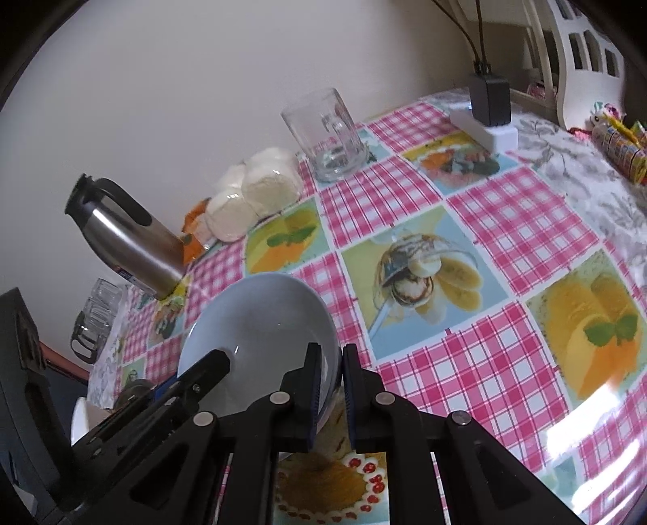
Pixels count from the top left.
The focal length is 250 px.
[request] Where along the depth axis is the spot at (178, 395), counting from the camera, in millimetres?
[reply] About 93 millimetres
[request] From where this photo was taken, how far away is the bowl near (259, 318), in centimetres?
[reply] About 16.8 centimetres
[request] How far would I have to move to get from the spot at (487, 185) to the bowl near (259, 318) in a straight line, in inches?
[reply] About 10.0 inches
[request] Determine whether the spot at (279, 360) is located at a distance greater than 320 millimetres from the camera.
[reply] No
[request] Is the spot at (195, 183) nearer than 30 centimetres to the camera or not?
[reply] No
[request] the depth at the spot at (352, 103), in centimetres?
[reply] About 39.6 centimetres
